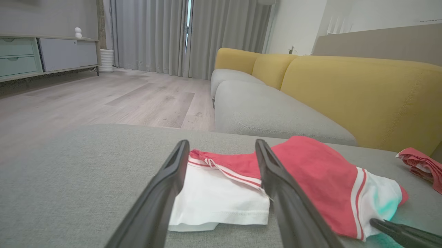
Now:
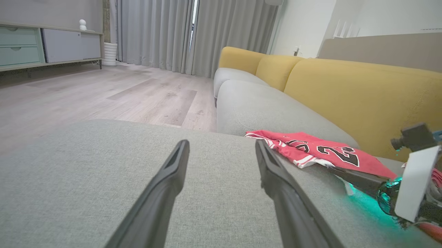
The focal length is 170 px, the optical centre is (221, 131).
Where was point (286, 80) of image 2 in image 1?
[282, 78]
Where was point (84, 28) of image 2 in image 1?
[80, 36]
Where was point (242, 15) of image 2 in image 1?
[236, 16]
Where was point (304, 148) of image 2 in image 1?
moved
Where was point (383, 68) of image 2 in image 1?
[375, 62]
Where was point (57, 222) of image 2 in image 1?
[66, 219]
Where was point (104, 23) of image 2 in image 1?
[100, 30]
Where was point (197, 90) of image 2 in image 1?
[194, 92]
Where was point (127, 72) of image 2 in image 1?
[125, 78]
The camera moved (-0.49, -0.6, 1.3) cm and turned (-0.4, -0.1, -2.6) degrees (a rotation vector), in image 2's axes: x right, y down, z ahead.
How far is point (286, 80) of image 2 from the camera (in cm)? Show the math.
Match in image 1: (282, 78)
Lens distortion: small
With the camera's turn undone = (282, 78) rotated by (0.4, 0.1, 2.6) degrees = (285, 80)
Shift in x = 285 - 286 = -1 px, too small to triangulate
Depth by eye ≈ 164.1 cm
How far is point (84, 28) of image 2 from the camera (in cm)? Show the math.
Match in image 1: (80, 36)
Lens distortion: too large to triangulate
Depth by eye ≈ 215.1 cm
